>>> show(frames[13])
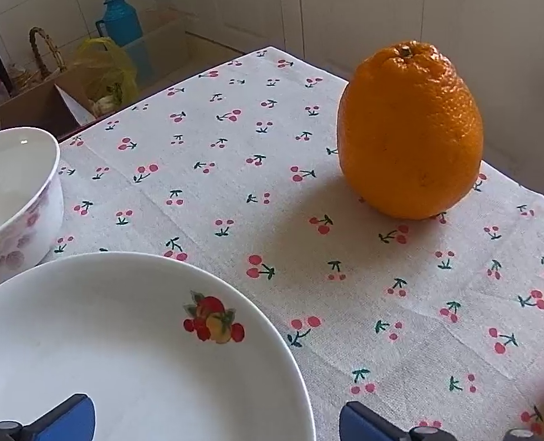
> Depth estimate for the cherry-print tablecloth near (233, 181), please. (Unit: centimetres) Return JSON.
{"estimate_cm": 26.9}
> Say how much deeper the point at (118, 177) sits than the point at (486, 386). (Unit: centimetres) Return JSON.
{"estimate_cm": 10.9}
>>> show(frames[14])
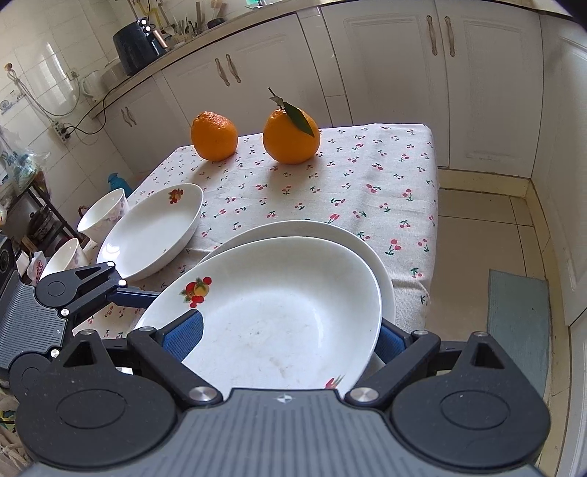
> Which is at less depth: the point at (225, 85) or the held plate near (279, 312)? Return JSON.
{"estimate": "held plate near (279, 312)"}
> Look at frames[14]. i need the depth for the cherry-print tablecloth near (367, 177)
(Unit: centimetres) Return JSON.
{"estimate_cm": 30.5}
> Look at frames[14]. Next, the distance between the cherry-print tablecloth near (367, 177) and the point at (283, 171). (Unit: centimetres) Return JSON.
{"estimate_cm": 12.5}
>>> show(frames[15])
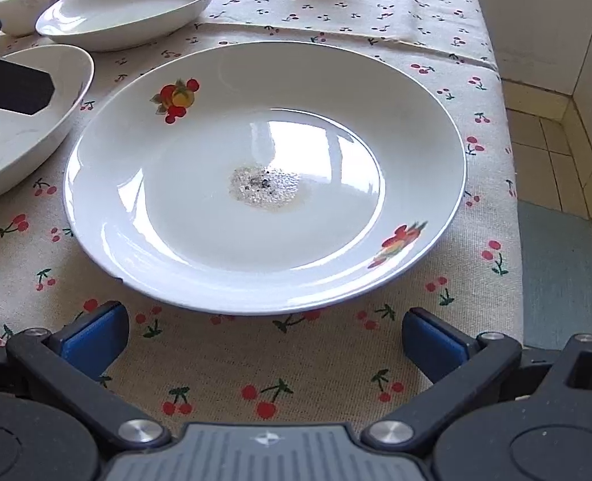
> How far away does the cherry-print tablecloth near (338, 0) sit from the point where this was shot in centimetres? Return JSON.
{"estimate_cm": 37.5}
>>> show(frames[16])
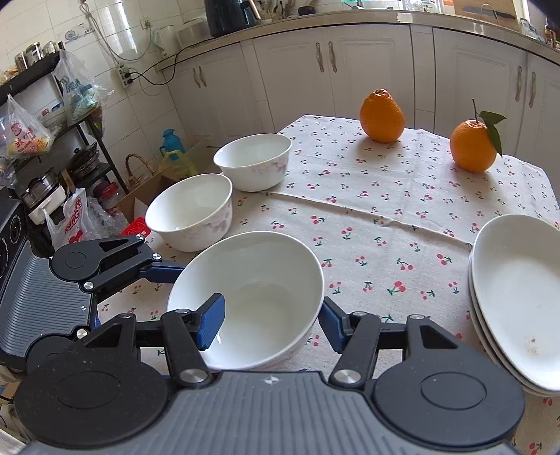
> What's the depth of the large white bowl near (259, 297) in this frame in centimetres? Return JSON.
{"estimate_cm": 18.4}
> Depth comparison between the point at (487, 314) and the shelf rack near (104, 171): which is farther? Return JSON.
{"estimate": "shelf rack near (104, 171)"}
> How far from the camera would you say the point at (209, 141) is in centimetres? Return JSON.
{"estimate_cm": 174.4}
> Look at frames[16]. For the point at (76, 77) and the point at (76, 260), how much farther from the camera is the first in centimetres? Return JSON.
{"estimate_cm": 61.1}
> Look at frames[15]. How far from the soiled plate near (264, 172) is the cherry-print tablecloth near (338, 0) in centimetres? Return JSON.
{"estimate_cm": 27.1}
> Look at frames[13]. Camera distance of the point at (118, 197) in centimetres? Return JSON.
{"estimate_cm": 26.6}
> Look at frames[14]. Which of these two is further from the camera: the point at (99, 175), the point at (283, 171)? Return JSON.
{"estimate": "point at (99, 175)"}
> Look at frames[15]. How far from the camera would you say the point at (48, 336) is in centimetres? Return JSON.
{"estimate_cm": 9.1}
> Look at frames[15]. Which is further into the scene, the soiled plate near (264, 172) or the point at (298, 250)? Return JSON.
{"estimate": "soiled plate near (264, 172)"}
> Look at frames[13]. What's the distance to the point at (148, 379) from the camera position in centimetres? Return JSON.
{"estimate_cm": 18.1}
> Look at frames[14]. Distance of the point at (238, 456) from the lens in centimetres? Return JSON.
{"estimate_cm": 3.8}
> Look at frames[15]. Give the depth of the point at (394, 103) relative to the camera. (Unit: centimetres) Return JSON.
{"estimate_cm": 21.5}
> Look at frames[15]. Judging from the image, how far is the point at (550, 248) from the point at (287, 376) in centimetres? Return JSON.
{"estimate_cm": 90.4}
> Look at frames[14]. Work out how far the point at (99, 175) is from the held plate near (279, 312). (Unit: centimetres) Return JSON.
{"estimate_cm": 203.3}
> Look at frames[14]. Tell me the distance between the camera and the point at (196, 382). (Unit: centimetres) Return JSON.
{"estimate_cm": 6.0}
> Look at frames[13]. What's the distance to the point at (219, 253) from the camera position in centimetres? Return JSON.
{"estimate_cm": 23.1}
